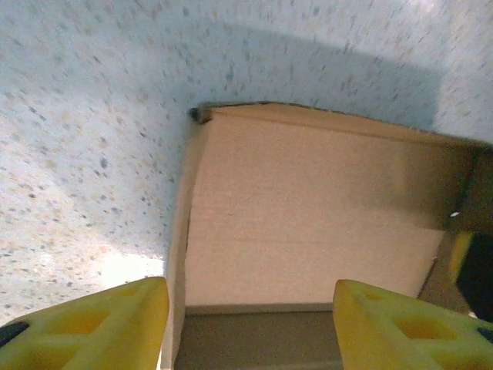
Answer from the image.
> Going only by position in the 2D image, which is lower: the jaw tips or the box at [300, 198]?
the jaw tips
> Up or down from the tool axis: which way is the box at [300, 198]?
down
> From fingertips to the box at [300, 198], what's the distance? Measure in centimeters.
11.3 cm
